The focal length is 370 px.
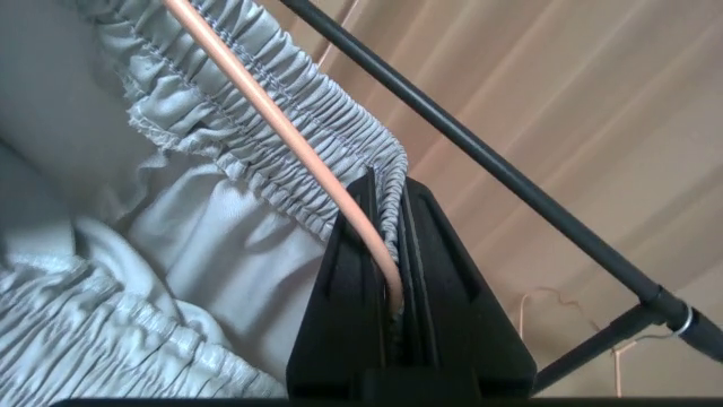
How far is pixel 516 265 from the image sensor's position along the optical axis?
2.315 feet

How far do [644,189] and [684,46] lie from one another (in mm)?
208

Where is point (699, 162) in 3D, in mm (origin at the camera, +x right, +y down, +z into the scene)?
(500, -64, 544)

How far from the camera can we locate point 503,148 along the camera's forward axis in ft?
2.143

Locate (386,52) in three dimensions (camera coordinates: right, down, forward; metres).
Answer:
(0.046, -0.281, 0.676)

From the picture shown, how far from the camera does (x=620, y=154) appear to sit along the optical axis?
22.85 inches

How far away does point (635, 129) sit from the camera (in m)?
0.562

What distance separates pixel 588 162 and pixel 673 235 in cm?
17.5

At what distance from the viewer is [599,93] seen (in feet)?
1.855

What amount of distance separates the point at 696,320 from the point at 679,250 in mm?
291

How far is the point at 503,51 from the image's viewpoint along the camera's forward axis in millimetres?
597

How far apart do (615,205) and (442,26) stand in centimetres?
41.3

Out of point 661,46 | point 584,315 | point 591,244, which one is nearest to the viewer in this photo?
point 591,244

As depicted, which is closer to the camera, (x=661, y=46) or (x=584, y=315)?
(x=661, y=46)

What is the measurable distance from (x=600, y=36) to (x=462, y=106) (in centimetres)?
22.0

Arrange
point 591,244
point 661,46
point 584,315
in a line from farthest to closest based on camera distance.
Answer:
1. point 584,315
2. point 661,46
3. point 591,244

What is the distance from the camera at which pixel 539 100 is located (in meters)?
0.600

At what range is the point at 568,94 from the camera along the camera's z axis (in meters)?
0.581

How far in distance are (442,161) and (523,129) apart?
0.494 feet

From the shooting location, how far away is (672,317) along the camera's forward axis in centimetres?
36.1

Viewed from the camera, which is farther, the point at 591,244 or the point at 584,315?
the point at 584,315

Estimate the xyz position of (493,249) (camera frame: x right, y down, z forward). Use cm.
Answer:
(25.4, 8.6, 71.6)

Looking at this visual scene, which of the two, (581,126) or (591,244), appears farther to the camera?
(581,126)
